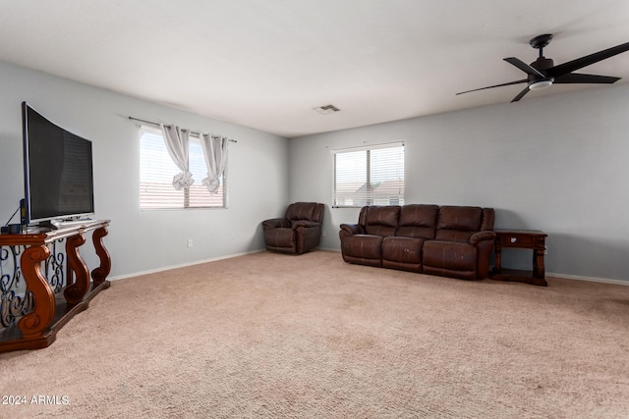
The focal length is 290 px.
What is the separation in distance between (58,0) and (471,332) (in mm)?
3856

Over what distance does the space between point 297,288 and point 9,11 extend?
338 centimetres

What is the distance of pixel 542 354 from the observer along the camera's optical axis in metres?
1.86

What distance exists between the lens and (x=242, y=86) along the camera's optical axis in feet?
11.7

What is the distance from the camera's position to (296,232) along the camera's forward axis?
5359 millimetres

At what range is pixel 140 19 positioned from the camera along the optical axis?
87.7 inches

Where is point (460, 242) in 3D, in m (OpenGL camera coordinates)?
(1.98, -0.45, -3.88)

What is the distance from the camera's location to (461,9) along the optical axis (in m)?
2.15

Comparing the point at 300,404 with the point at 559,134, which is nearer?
the point at 300,404

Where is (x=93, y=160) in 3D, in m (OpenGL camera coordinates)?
(-2.71, 0.60, -3.52)

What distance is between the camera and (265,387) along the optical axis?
1523mm

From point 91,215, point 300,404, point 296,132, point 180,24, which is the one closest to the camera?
point 300,404

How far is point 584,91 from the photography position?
12.3 ft

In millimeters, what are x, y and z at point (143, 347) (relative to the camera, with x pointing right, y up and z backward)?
(-1164, -946, -1952)

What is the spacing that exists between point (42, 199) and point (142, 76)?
5.69 ft

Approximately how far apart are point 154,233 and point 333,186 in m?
3.34

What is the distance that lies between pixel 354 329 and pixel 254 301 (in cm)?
111

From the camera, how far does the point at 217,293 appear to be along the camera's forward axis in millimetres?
3109

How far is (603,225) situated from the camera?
12.0ft

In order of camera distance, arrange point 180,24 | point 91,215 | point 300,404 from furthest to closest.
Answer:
point 91,215 → point 180,24 → point 300,404

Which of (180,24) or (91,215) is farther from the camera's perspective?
(91,215)

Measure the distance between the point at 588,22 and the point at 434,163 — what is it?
2.64 metres

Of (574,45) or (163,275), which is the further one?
(163,275)
